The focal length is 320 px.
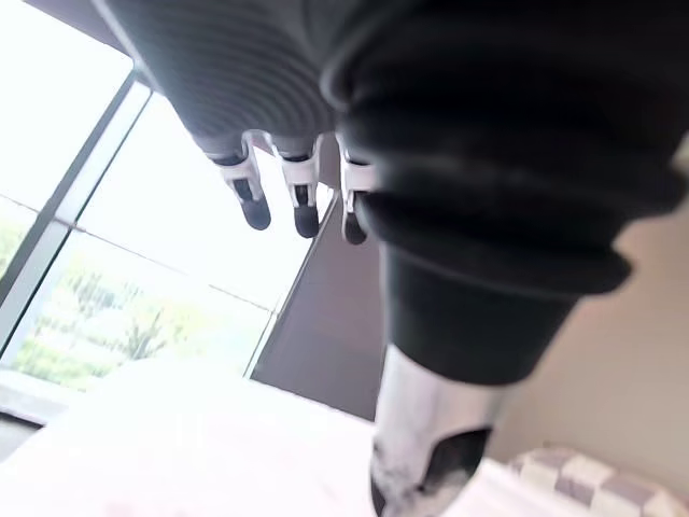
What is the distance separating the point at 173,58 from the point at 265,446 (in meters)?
0.578

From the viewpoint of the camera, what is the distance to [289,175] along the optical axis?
170mm

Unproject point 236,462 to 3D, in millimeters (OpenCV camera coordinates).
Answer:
(-161, 267, 450)

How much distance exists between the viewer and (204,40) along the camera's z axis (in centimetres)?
6.2

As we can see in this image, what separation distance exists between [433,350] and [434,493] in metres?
0.032

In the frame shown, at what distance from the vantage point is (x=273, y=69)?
0.218 ft

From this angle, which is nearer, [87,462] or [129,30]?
[129,30]

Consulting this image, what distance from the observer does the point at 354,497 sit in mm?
479

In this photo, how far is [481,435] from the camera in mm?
64

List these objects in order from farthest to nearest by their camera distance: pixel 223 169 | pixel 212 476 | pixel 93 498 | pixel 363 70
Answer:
pixel 212 476, pixel 93 498, pixel 223 169, pixel 363 70

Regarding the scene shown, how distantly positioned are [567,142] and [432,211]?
2.1cm

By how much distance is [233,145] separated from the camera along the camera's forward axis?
112 mm

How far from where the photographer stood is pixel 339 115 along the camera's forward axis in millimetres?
68

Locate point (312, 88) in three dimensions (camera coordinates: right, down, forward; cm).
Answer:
(-0.9, -3.9, 7.0)

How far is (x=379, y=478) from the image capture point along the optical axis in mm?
75

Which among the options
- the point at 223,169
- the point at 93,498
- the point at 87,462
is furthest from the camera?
the point at 87,462

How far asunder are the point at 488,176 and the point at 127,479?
0.444 m

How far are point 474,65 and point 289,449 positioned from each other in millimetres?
622

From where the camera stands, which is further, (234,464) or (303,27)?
(234,464)

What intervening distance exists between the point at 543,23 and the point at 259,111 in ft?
0.201

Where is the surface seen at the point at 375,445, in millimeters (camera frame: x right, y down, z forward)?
(5, 41, 76)

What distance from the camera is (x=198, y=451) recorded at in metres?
0.440

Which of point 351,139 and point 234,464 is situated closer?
point 351,139
